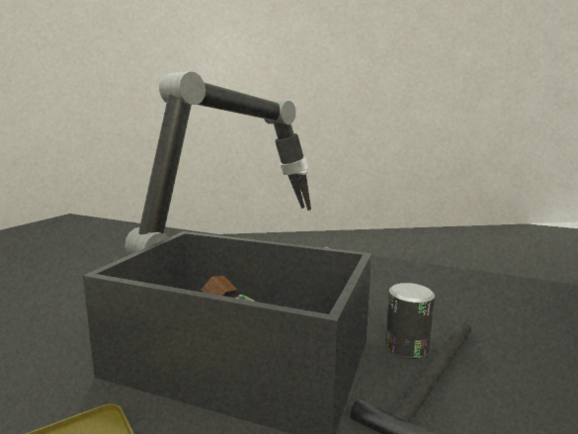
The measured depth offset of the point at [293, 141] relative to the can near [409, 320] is 46.8 centimeters.
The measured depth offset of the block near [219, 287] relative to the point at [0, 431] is 19.7 centimeters.
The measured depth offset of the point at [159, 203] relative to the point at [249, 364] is 28.4 centimeters.
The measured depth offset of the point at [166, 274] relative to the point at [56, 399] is 18.8 centimeters.
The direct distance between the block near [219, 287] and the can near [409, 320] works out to 32.6 centimeters.
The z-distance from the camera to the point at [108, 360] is 61.9 centimeters.
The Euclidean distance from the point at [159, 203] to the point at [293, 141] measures 47.0 centimeters.
